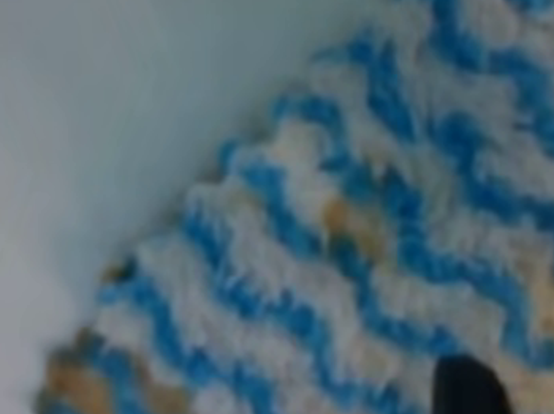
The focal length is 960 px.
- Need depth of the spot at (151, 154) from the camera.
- 8.6 inches.
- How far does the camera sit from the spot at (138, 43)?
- 8.5 inches.
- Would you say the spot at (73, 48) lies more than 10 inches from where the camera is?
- No.
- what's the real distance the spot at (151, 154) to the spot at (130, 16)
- 1.2 inches.
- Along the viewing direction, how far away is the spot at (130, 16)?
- 8.5 inches.
